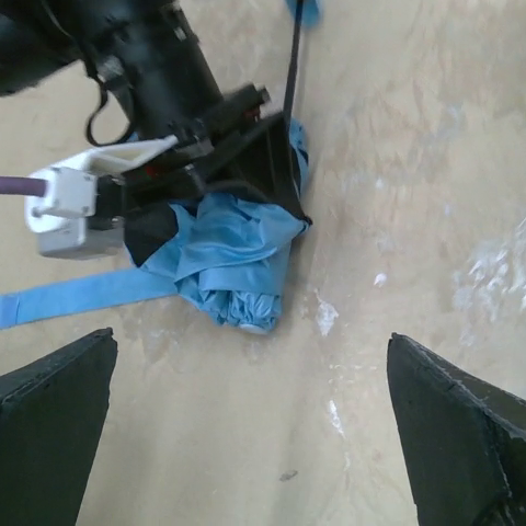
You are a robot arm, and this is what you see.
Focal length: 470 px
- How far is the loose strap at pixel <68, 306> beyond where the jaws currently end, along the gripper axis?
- 16.1cm.
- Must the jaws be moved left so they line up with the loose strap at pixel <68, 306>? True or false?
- True.
